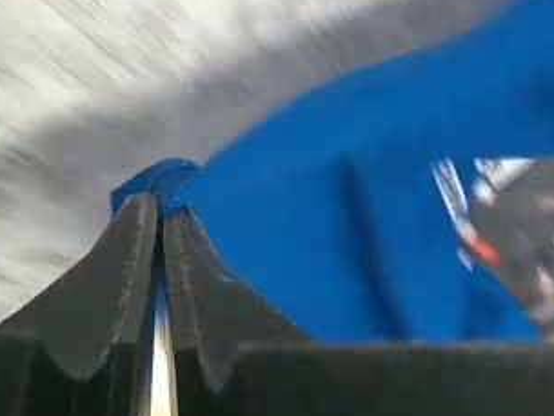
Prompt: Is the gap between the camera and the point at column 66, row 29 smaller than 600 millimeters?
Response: yes

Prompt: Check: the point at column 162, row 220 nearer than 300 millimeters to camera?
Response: yes

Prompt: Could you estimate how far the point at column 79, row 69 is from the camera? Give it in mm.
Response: 319 millimeters

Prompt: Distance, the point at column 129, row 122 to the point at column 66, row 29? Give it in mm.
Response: 53 millimeters

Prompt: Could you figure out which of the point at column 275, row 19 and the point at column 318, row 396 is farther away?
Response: the point at column 275, row 19

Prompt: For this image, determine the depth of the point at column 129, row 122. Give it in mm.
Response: 334 millimeters

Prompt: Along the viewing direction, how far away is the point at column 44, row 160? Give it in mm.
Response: 322 millimeters

